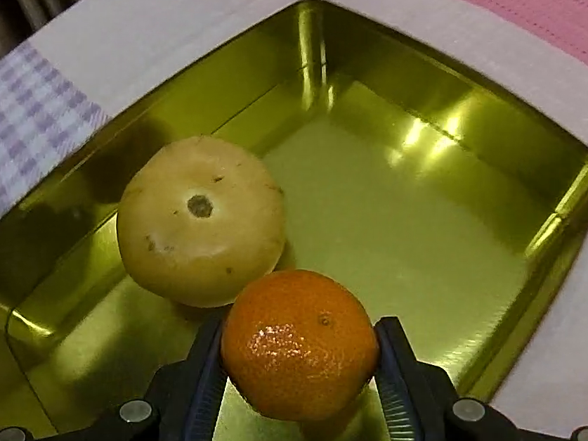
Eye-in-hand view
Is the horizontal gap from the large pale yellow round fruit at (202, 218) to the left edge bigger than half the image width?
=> No
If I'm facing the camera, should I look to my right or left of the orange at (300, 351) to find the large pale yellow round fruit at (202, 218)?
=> Right
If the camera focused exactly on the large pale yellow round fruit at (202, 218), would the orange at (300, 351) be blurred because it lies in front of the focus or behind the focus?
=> In front of the focus
